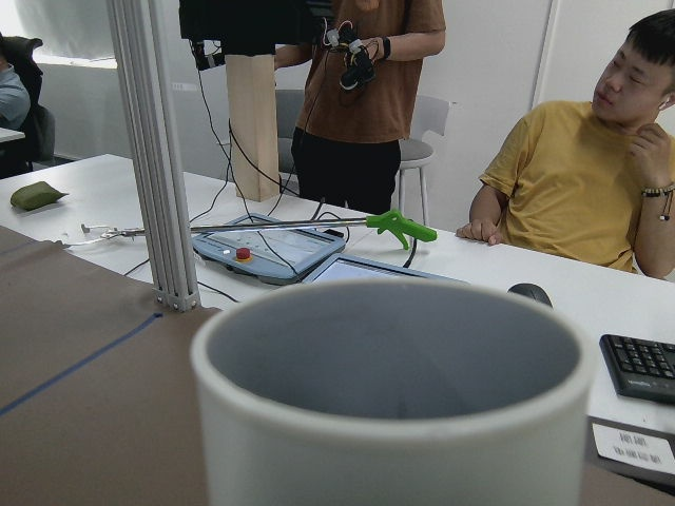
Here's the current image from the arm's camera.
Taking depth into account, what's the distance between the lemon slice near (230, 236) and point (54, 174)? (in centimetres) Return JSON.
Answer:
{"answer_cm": null}
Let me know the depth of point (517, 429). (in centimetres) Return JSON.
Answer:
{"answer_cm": 8}
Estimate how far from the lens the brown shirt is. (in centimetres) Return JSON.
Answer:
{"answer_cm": 155}
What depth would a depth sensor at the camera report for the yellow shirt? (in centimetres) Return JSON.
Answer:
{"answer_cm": 125}
